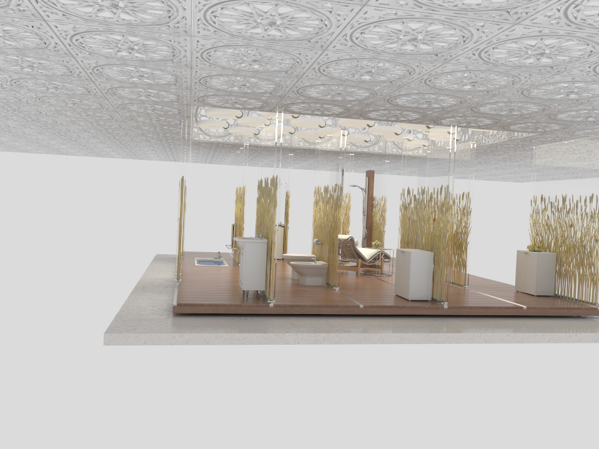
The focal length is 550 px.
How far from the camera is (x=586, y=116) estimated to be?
311 inches

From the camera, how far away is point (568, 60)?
204 inches

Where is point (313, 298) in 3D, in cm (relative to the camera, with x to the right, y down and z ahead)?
(21, 107, 802)

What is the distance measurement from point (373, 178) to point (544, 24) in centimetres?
1057

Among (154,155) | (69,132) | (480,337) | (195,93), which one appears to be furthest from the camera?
(154,155)

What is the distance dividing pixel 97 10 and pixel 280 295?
483cm

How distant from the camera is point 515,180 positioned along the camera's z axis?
22.2m

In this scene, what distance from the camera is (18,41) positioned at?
5.47 m

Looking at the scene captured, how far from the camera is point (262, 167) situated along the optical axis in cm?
850

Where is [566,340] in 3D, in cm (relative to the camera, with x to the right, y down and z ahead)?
(345, 150, 715)

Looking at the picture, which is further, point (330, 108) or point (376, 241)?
point (376, 241)

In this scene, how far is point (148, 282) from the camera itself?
998 cm

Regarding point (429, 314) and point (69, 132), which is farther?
point (69, 132)

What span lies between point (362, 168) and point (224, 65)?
45.7 feet

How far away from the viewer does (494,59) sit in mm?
5251

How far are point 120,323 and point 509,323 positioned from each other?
5.11 m

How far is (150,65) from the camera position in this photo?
6117 mm

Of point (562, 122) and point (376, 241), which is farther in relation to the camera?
point (376, 241)

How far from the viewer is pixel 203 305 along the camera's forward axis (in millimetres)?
7197

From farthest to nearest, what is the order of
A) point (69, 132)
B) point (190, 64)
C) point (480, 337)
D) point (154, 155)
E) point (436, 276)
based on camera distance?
1. point (154, 155)
2. point (69, 132)
3. point (436, 276)
4. point (480, 337)
5. point (190, 64)

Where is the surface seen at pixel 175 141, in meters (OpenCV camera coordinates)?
(-3.07, -2.05, 13.68)

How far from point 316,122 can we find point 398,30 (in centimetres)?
654

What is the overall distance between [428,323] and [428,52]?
3.72 m
